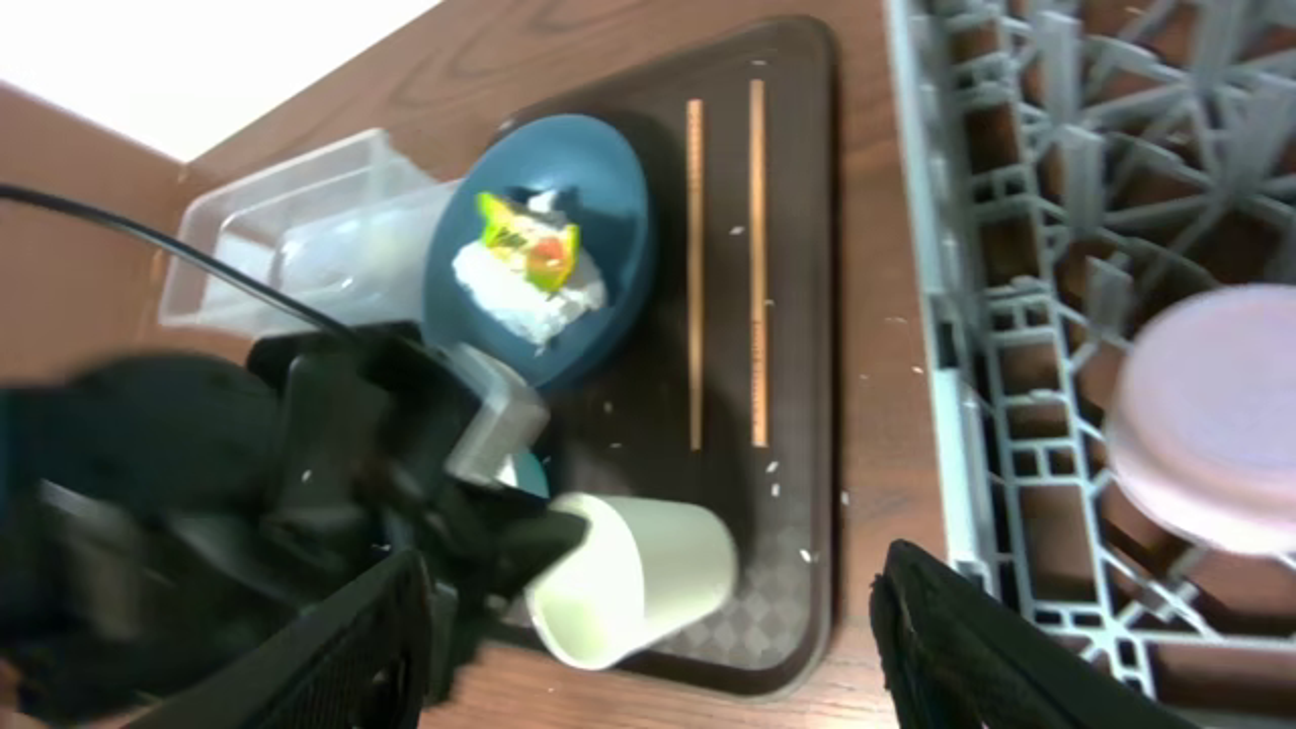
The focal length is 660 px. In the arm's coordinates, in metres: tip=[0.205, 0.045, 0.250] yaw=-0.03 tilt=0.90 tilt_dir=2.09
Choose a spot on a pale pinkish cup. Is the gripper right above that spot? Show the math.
Pale pinkish cup: pixel (1199, 428)
Going straight down, the gripper lands at: (950, 578)
Gap right in the image ≈ 0.085 m
Gap up in the image ≈ 0.040 m
Image right, in the arm's axes = (cos(yaw), sin(yaw)) = (cos(-0.03), sin(-0.03)) = (1.000, -0.030)
Image up, in the arm's axes = (-sin(yaw), cos(yaw)) = (0.030, 1.000)
Move = gap right * image right + gap up * image up = 0.085 * (1.000, -0.030) + 0.040 * (0.030, 1.000) = (0.086, 0.037) m
Goal = tip + move = (0.205, 0.045) + (0.086, 0.037) = (0.291, 0.082) m
Length of the move = sqrt(0.086^2 + 0.037^2) = 0.094 m
Lined up (within 0.02 m)? 0.094 >= 0.02, so no
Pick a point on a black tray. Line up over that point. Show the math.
Black tray: pixel (614, 446)
Going straight down, the gripper lands at: (950, 578)
Gap right in the image ≈ -0.189 m
Gap up in the image ≈ 0.077 m
Image right, in the arm's axes = (cos(yaw), sin(yaw)) = (cos(-0.03), sin(-0.03)) = (1.000, -0.030)
Image up, in the arm's axes = (-sin(yaw), cos(yaw)) = (0.030, 1.000)
Move = gap right * image right + gap up * image up = -0.189 * (1.000, -0.030) + 0.077 * (0.030, 1.000) = (-0.187, 0.083) m
Goal = tip + move = (0.205, 0.045) + (-0.187, 0.083) = (0.018, 0.128) m
Length of the move = sqrt((-0.187)^2 + 0.083^2) = 0.205 m
Lined up before the move (within 0.02 m)? 0.205 >= 0.02, so no
